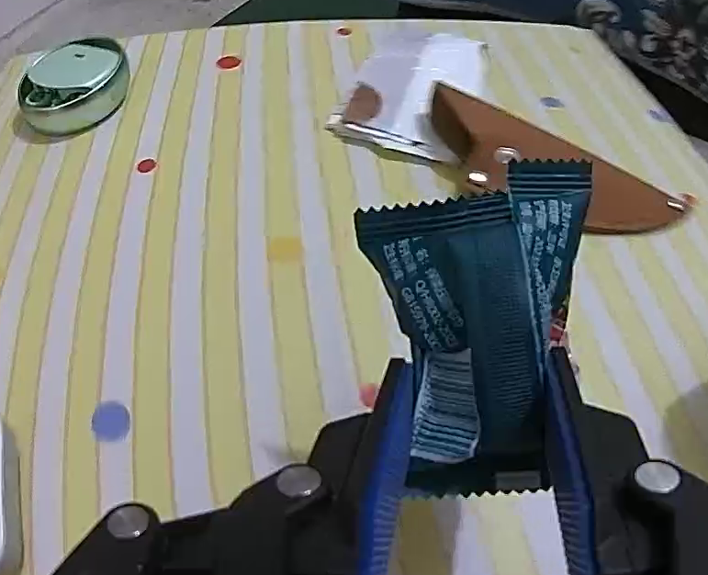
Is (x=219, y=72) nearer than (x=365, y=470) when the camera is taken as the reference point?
No

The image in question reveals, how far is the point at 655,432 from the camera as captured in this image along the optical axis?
0.607 ft

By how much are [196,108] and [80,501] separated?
207mm

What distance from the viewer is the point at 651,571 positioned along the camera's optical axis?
0.057m

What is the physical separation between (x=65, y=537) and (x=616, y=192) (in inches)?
10.89

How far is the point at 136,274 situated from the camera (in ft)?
0.727

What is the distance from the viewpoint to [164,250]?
23.0 centimetres

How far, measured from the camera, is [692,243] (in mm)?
246

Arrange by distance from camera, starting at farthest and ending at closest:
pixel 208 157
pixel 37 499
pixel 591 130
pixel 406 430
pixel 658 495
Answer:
pixel 591 130 > pixel 208 157 > pixel 37 499 > pixel 406 430 > pixel 658 495

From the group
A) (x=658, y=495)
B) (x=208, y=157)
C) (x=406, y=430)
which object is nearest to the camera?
(x=658, y=495)

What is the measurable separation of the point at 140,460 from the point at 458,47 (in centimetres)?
28.8

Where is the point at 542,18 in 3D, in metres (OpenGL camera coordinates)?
(0.177, 0.264, -0.487)

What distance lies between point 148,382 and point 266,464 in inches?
2.07

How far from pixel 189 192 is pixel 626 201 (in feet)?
0.685

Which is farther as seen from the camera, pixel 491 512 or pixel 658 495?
pixel 491 512

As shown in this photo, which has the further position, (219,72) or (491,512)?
(219,72)

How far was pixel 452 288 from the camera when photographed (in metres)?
0.117

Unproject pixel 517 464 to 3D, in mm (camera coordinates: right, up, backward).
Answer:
(32, -36, -108)

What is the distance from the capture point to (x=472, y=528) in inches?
6.54

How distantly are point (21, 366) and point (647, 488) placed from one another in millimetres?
212

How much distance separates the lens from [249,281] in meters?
0.222

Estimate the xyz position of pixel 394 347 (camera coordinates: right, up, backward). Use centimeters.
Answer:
(1.4, -2.2, -20.6)

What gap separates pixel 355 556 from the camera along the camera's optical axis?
0.220 feet
